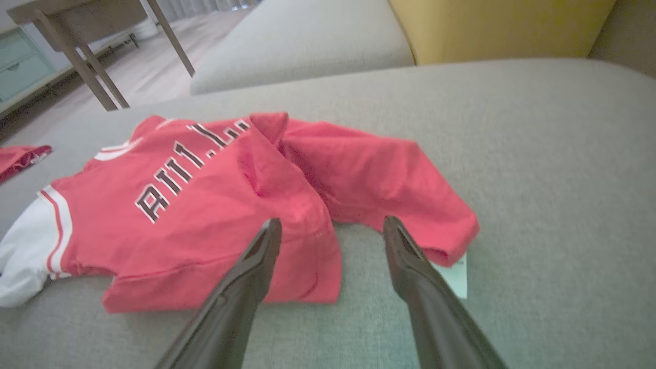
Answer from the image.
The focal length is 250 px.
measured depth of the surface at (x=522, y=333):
6 inches
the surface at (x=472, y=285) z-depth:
6 inches
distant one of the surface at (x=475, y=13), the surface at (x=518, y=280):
the surface at (x=475, y=13)
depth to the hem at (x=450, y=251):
6 inches
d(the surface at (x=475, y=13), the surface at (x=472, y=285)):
19 inches
